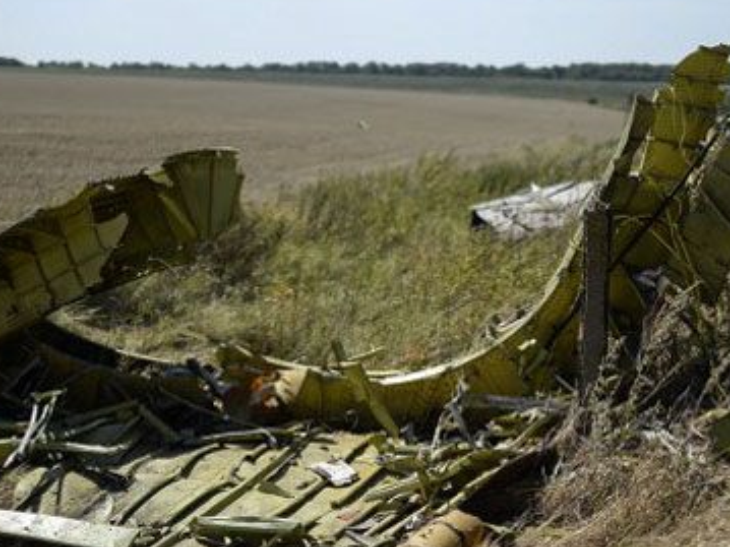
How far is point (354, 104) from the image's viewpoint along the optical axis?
239 ft

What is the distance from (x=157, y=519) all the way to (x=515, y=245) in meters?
7.54

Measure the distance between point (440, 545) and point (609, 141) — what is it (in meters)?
25.2

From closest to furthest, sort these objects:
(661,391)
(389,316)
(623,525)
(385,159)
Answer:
1. (623,525)
2. (661,391)
3. (389,316)
4. (385,159)

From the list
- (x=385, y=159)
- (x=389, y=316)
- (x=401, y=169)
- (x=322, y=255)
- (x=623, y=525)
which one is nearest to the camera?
(x=623, y=525)

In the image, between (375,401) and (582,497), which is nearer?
(582,497)

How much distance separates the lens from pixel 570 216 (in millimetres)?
13807

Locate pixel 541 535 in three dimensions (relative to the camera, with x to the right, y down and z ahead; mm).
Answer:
(741, 1098, 5231)

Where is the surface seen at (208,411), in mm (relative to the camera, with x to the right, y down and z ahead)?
(-905, 801, 7267)

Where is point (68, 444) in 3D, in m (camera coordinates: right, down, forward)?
(-1.61, 0.93, 6.82)

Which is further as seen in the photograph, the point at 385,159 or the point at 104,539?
the point at 385,159

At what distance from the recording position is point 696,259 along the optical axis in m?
6.32

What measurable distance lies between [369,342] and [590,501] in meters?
4.47

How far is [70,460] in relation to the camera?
676 cm

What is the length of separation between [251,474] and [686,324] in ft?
7.58

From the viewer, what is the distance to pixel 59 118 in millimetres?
48671

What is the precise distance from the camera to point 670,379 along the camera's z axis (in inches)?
239

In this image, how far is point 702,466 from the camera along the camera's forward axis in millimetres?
5134

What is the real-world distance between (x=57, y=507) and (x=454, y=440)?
2.03m

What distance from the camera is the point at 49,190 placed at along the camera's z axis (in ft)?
80.2

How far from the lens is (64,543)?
18.7 ft

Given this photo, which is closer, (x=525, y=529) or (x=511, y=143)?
(x=525, y=529)

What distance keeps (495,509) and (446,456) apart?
48cm
